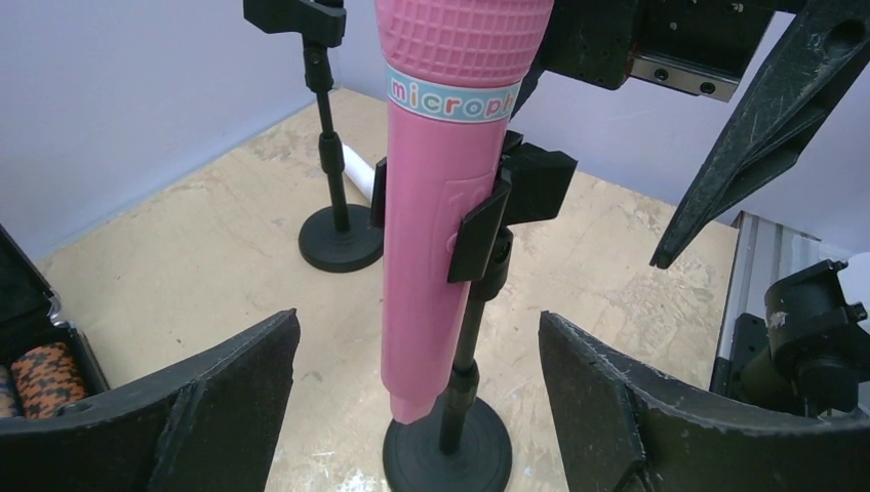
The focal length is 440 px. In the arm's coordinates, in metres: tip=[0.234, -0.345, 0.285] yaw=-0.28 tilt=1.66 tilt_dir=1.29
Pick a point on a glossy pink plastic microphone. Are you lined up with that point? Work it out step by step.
Glossy pink plastic microphone: pixel (461, 45)
Spot straight below the gripper: (418, 375)
Gap right in the image ≈ 0.010 m
Gap up in the image ≈ 0.013 m
Image right, in the arm's axes = (cos(yaw), sin(yaw)) = (cos(-0.28), sin(-0.28)) = (0.961, -0.276)
Image up, in the arm's axes = (-sin(yaw), cos(yaw)) = (0.276, 0.961)
Move = gap right · image right + gap up · image up = 0.010 · (0.961, -0.276) + 0.013 · (0.276, 0.961) = (0.013, 0.010) m
New position = tip + move = (0.234, -0.345) + (0.013, 0.010) = (0.247, -0.335) m
Length of the move = √(0.013² + 0.010²) = 0.016 m
Lined up (within 0.02 m)? 0.016 < 0.02, so yes
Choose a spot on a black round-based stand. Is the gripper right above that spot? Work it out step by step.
Black round-based stand: pixel (421, 470)
Spot straight below the gripper: (418, 375)
Gap right in the image ≈ -0.001 m
Gap up in the image ≈ 0.047 m (measured in the arm's xy plane; from this camera angle, the point appears below the landing spot)
Image right, in the arm's axes = (cos(yaw), sin(yaw)) = (cos(-0.28), sin(-0.28)) = (0.961, -0.276)
Image up, in the arm's axes = (-sin(yaw), cos(yaw)) = (0.276, 0.961)
Move = gap right · image right + gap up · image up = -0.001 · (0.961, -0.276) + 0.047 · (0.276, 0.961) = (0.012, 0.045) m
New position = tip + move = (0.234, -0.345) + (0.012, 0.045) = (0.246, -0.300) m
Length of the move = √(0.012² + 0.045²) = 0.047 m
Lined up (within 0.02 m)? 0.047 ≥ 0.02, so no
